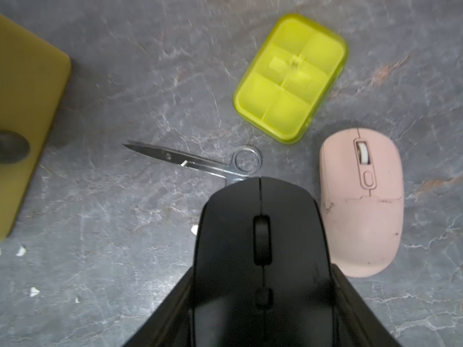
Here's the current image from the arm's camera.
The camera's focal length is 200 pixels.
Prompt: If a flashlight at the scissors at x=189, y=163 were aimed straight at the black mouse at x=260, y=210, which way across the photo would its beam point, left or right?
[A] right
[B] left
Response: [A] right

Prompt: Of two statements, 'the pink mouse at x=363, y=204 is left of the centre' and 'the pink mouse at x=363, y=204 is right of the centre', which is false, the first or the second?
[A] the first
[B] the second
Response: [A] the first

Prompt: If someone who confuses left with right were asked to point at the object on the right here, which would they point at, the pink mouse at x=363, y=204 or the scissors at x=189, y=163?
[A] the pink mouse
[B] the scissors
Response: [B] the scissors

